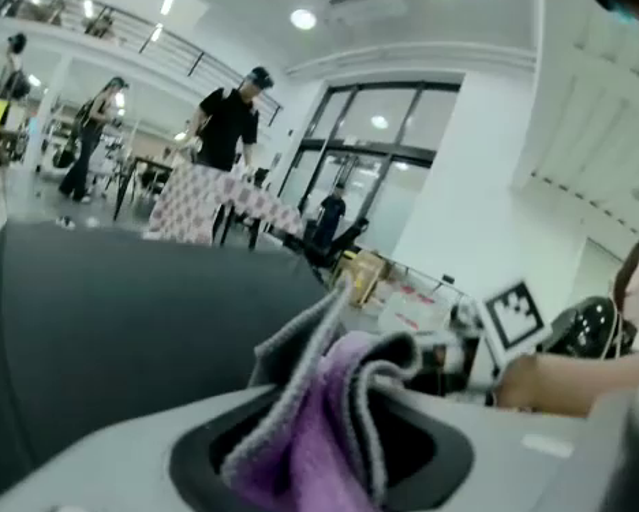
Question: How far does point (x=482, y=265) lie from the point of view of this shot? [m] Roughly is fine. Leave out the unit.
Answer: 2.37

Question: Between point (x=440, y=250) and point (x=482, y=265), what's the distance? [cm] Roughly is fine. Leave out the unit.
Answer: 61

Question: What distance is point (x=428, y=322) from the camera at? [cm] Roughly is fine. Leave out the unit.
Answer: 198

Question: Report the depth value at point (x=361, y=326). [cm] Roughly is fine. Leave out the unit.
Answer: 206

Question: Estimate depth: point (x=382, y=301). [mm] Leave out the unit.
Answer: 2489

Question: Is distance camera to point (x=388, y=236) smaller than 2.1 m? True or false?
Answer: False.

